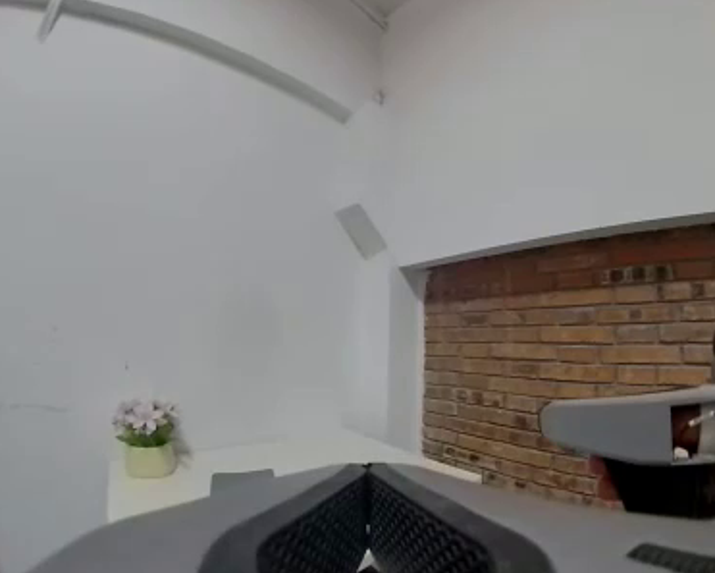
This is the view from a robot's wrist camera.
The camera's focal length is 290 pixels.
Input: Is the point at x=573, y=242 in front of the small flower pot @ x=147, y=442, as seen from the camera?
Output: no
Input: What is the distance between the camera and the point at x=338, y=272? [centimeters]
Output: around 123.0 centimeters
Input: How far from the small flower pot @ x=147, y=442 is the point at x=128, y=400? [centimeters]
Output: around 16.5 centimeters
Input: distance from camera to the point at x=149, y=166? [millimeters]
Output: around 792 millimeters
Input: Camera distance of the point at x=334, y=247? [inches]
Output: around 48.8 inches
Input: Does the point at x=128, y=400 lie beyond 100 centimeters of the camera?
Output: no
